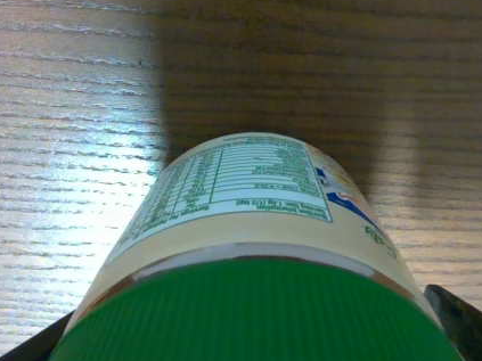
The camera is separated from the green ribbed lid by 4.3 cm.
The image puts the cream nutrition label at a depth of 7.1 cm.
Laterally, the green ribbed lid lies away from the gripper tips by 0.2 cm left.
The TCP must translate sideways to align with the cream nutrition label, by 0.3 cm left.
